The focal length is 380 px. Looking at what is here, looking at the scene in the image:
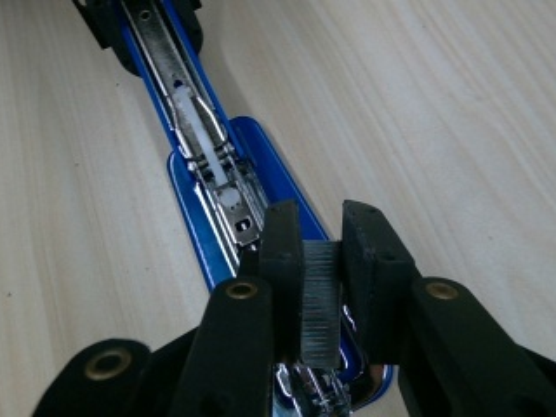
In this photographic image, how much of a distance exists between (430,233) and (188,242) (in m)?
0.11

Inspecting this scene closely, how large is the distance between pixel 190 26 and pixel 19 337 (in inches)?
6.48

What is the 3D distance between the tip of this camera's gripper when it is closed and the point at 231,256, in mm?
49

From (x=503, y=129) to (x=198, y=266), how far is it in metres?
0.15

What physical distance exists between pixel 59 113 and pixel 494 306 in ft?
0.76

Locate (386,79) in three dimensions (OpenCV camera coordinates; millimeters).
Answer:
(53, -63, 182)

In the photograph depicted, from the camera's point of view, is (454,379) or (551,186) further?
(551,186)

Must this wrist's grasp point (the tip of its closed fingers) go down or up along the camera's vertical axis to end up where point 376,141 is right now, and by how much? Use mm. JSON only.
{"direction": "up", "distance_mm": 38}

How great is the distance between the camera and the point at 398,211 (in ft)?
0.54

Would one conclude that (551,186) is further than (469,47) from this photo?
No

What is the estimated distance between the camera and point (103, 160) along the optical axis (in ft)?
0.64

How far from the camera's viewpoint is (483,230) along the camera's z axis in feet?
0.52

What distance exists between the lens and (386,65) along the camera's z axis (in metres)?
0.18

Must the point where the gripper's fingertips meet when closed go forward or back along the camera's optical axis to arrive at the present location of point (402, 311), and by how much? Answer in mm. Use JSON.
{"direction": "back", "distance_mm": 37}

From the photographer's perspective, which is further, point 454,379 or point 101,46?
point 101,46

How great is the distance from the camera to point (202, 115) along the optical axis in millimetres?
156

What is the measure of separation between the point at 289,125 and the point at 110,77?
0.10 meters

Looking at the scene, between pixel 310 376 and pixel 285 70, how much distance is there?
144 millimetres

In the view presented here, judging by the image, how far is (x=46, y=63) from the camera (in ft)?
0.71

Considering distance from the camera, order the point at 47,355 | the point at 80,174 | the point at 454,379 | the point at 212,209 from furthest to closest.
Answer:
the point at 80,174, the point at 47,355, the point at 212,209, the point at 454,379

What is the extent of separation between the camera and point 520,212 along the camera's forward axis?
15.7 centimetres

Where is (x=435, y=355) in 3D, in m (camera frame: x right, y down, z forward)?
(0.025, 0.023, 0.059)

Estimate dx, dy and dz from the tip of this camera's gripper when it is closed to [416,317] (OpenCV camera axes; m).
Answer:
(0.013, 0.013, -0.044)

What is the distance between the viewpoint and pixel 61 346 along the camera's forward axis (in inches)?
6.81

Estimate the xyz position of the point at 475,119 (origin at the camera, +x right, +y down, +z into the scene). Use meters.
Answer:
(0.091, -0.041, 0.170)

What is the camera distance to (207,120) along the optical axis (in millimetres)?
155

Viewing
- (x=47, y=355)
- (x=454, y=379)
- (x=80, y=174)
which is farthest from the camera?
(x=80, y=174)
